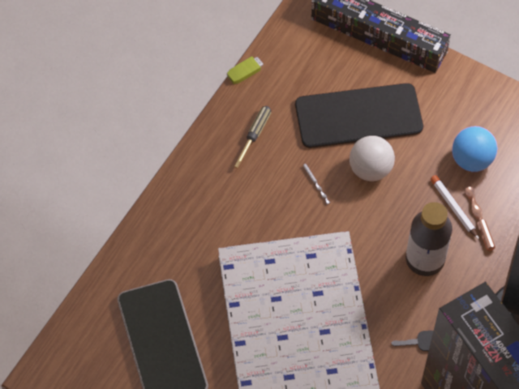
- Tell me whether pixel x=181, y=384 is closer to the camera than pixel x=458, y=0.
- yes
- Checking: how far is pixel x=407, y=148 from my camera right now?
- about 2.00 meters
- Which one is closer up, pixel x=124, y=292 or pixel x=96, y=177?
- pixel x=124, y=292
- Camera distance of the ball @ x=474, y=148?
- about 1.94 meters
